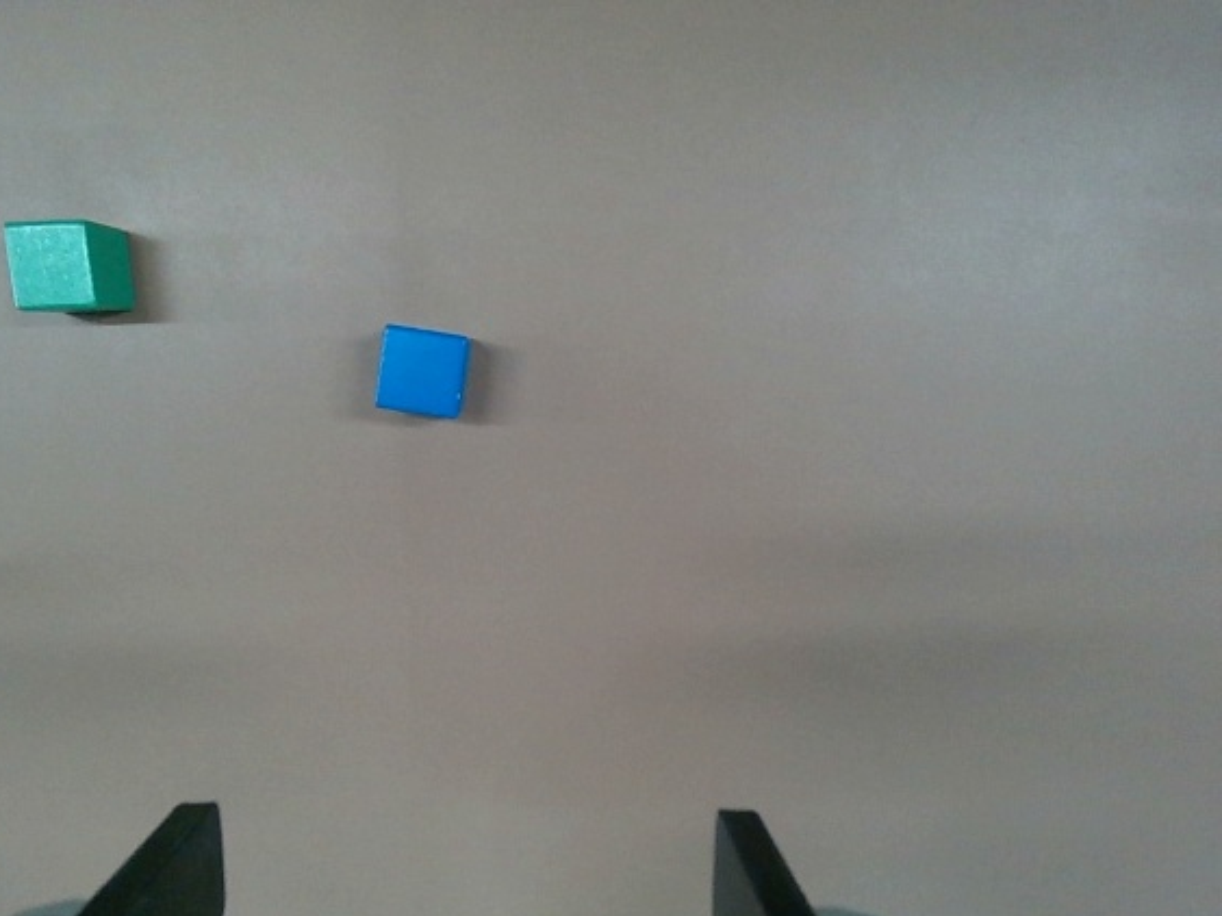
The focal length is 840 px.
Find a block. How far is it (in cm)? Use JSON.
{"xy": [72, 265], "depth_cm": 48.9}
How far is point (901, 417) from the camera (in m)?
0.549
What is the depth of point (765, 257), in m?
0.531
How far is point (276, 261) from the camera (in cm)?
53.3
